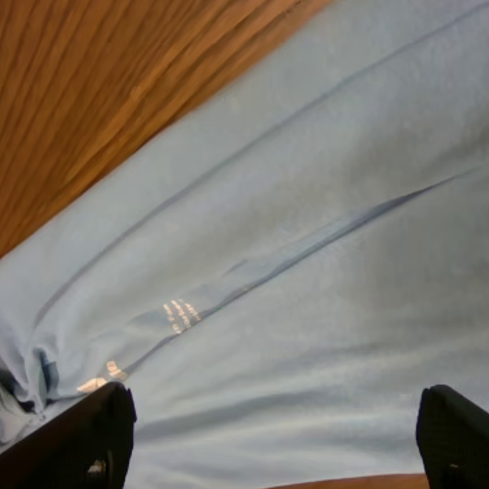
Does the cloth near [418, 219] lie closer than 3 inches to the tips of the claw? no
